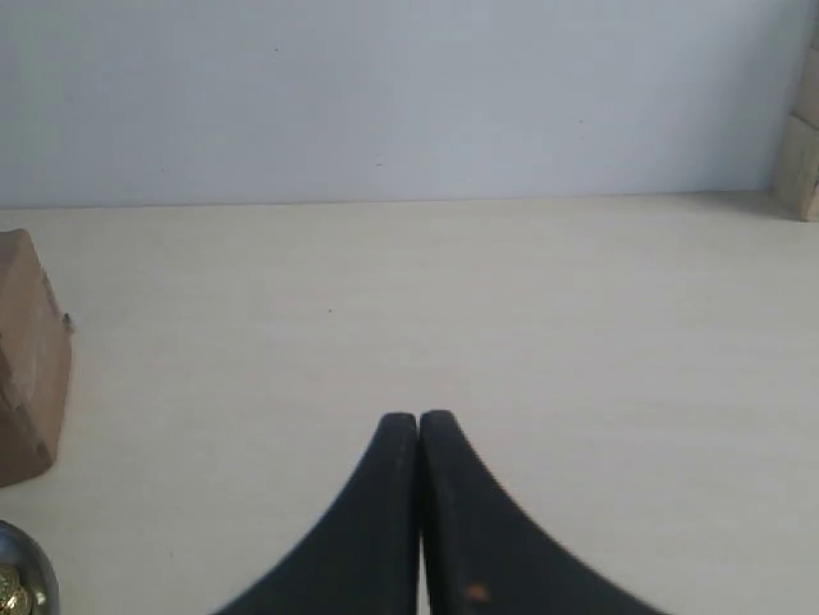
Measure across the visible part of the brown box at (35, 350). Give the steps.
Physical span ≈ 14.9 cm
Edges: (35, 251), (35, 475)
Span in the image = 475 − 251 = 224 px
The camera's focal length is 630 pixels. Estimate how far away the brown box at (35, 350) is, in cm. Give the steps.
Distance from the camera = focal length × physical span ÷ span in the image = 630 × 14.9 ÷ 224 = 41.9 cm
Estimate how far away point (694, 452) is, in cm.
36.2
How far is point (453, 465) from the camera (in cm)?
9.4
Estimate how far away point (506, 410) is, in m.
0.402
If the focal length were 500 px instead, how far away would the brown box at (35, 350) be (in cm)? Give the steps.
Distance from the camera = focal length × physical span ÷ span in the image = 500 × 14.9 ÷ 224 = 33.3 cm
